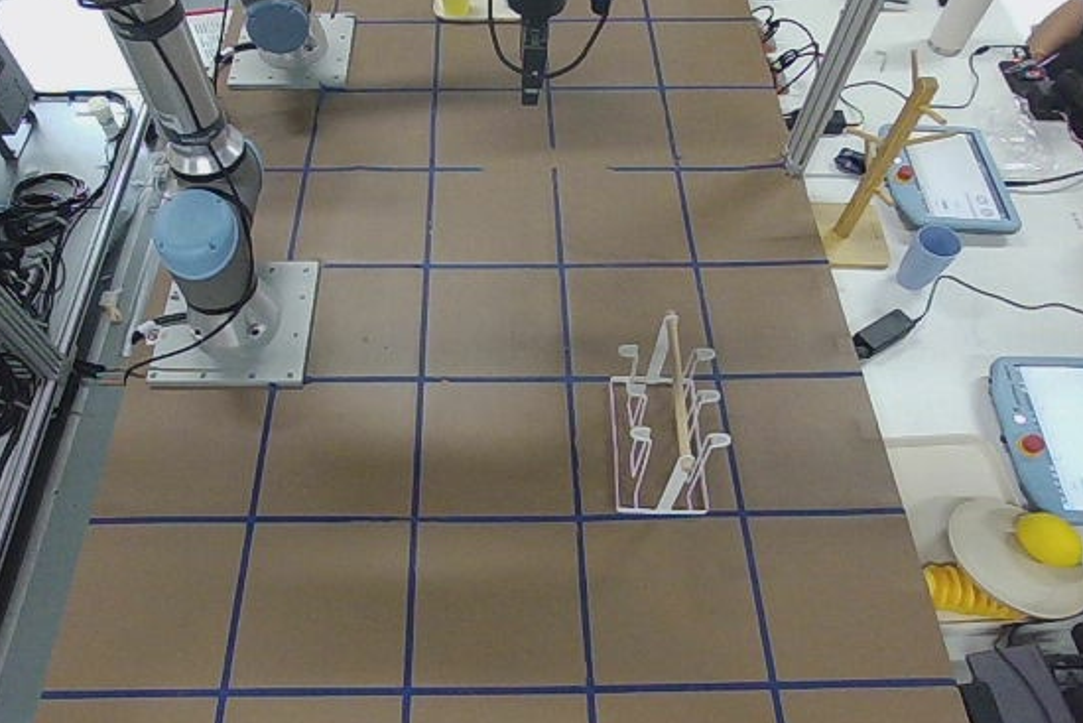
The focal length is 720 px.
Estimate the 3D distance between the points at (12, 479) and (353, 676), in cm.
135.3
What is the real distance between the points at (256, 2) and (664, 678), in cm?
132.8
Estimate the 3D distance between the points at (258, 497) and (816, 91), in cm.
116.7
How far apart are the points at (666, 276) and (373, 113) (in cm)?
71.2
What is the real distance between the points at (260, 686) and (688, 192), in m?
1.125
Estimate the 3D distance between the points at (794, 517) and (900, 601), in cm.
17.3
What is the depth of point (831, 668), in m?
0.953
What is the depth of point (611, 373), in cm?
117.6
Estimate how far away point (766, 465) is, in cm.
109.6
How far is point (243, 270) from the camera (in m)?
1.092
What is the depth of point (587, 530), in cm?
104.9
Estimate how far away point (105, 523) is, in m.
1.060
